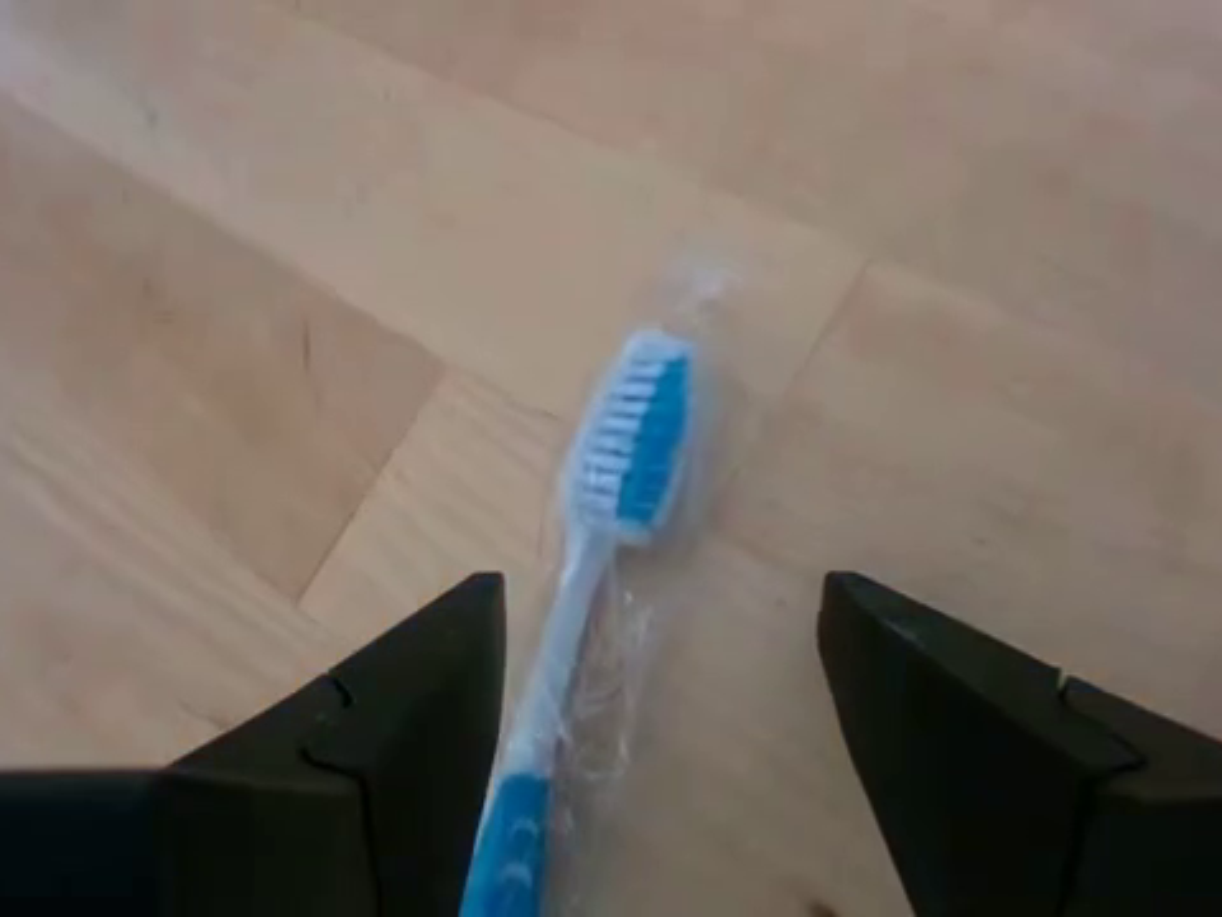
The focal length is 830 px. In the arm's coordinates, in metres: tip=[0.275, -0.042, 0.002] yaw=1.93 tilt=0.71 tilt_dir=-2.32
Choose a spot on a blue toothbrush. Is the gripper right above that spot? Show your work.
Blue toothbrush: pixel (627, 454)
Where the gripper would land: (681, 608)
Error right in the picture ≈ -0.006 m
Error up in the picture ≈ 0.020 m
Picture right, in the arm's axes = (cos(yaw), sin(yaw)) = (cos(1.93), sin(1.93)) = (-0.352, 0.936)
Picture up, in the arm's axes = (-sin(yaw), cos(yaw)) = (-0.936, -0.352)
Move = error right × picture right + error up × picture up = -0.006 × (-0.352, 0.936) + 0.020 × (-0.936, -0.352) = (-0.017, -0.013) m
Goal = tip + move = (0.275, -0.042) + (-0.017, -0.013) = (0.258, -0.055) m
Length of the move = √((-0.017)² + (-0.013)²) = 0.021 m
Lined up (within 0.02 m)? 0.021 ≥ 0.02, so no
